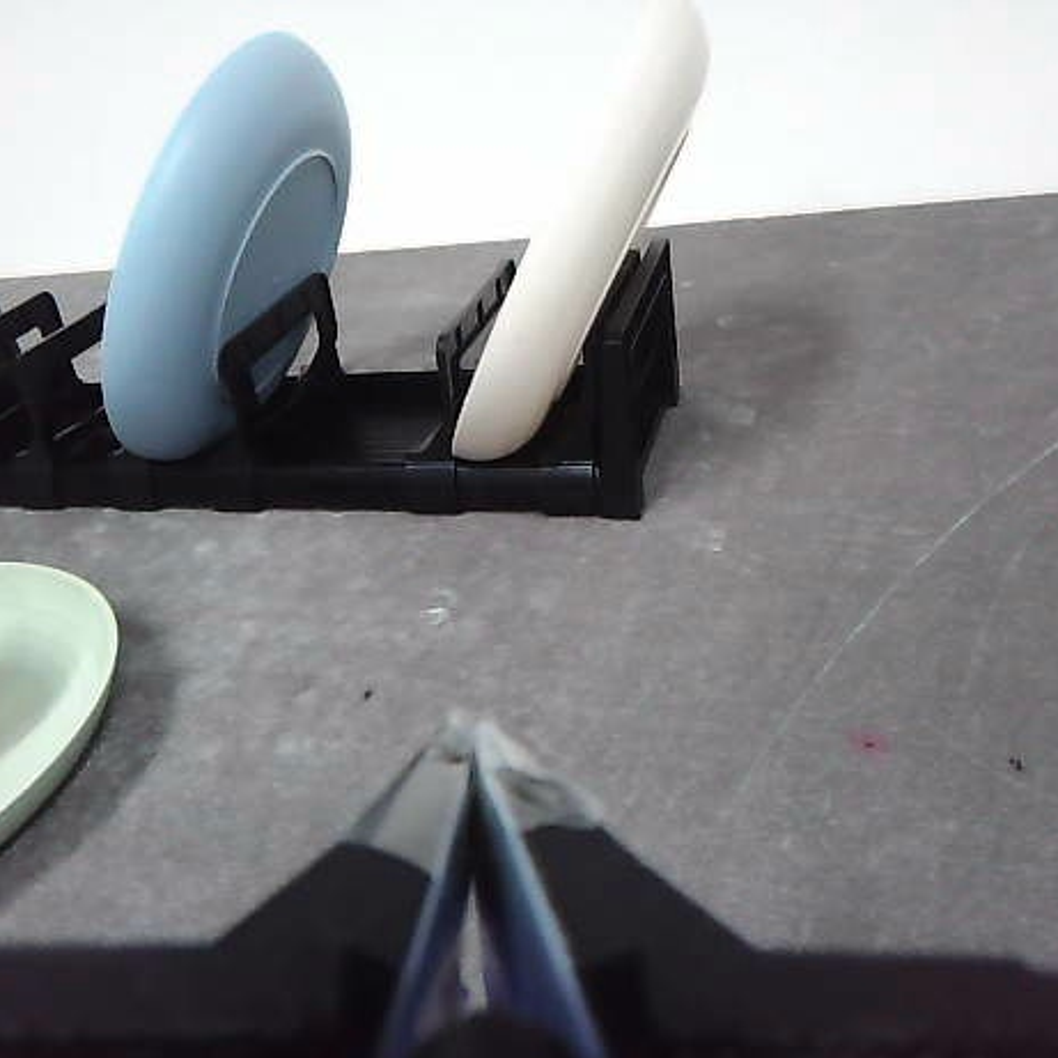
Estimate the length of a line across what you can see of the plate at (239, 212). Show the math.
Actual span ≈ 18.3 cm
Edge pixels: (126, 449), (320, 61)
Span in pixels = √((320 - 126)² + (449 - 61)²) = 434 px
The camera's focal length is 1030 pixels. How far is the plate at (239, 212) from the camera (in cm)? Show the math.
Distance from the camera = focal length × actual span / span in pixels = 1030 × 18.3 / 434 = 43.4 cm
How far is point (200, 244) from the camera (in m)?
0.391
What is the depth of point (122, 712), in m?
0.366
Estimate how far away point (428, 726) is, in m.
0.333
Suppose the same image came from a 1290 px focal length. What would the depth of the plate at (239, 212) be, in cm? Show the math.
Distance from the camera = focal length × actual span / span in pixels = 1290 × 18.3 / 434 = 54.4 cm
